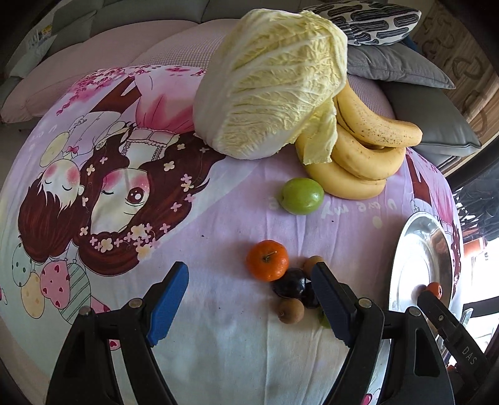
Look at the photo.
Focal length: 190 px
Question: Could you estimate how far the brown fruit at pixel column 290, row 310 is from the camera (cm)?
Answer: 15.3

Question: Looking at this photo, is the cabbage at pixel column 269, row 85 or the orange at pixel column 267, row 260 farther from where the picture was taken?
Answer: orange

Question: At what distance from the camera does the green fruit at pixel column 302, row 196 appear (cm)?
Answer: 18.1

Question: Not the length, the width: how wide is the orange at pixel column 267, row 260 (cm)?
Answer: 3.6

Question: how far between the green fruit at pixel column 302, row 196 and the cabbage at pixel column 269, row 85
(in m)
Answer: 0.109

